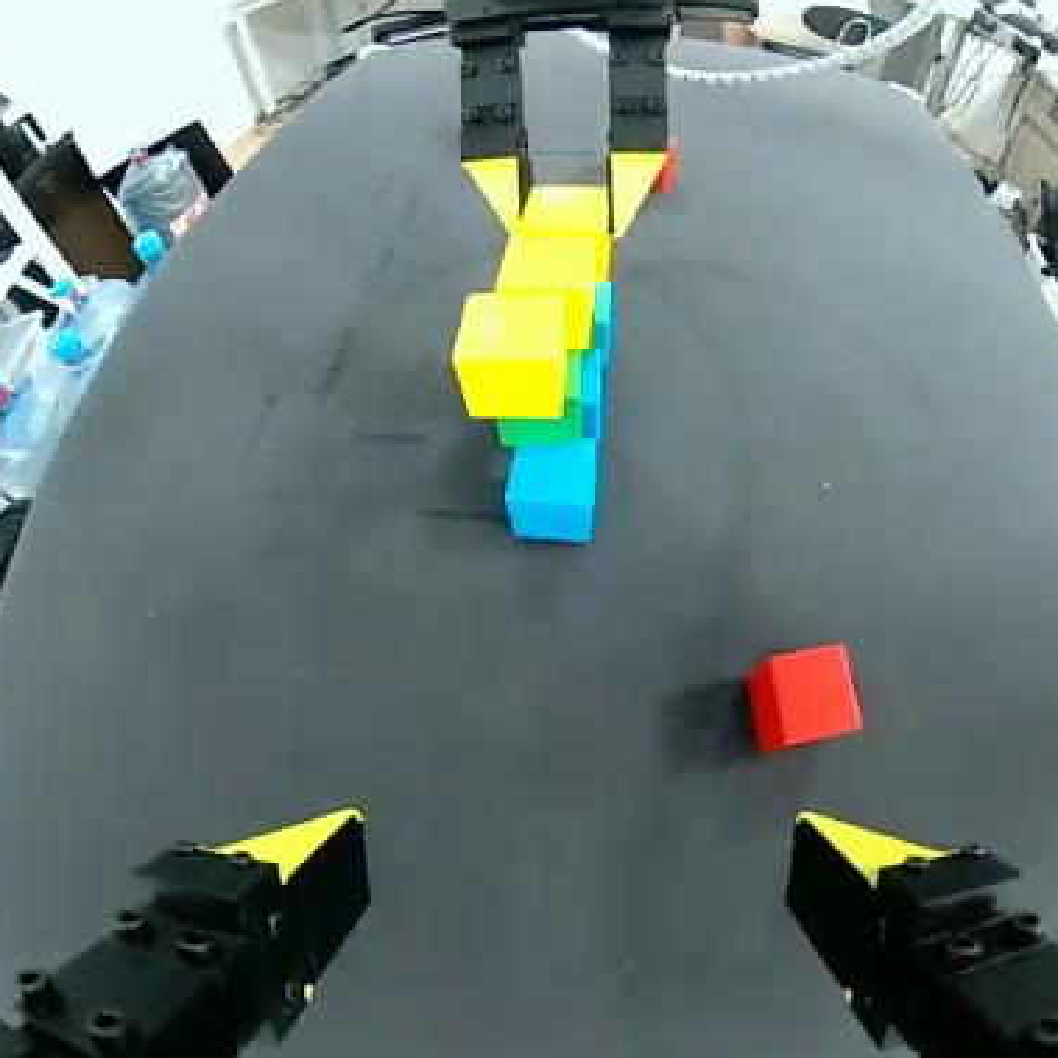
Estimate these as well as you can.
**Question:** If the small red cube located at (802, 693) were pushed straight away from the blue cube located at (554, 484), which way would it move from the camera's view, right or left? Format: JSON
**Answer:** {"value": "right"}

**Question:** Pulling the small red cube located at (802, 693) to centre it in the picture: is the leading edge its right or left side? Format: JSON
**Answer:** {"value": "left"}

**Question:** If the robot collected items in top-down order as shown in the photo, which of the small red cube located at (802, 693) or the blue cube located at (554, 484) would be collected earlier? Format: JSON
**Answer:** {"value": "the blue cube"}

